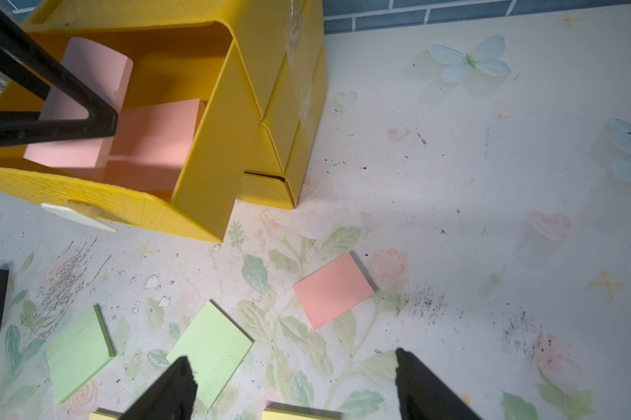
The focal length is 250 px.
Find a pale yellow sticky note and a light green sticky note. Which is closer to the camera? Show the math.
Pale yellow sticky note: at (278, 417), depth ≈ 24.8 cm
Light green sticky note: at (213, 345), depth ≈ 29.1 cm
Comparison: 24.8 < 29.1
Closer to the camera: pale yellow sticky note
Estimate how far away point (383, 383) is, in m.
0.250
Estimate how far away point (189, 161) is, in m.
0.126
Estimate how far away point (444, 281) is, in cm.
27.4
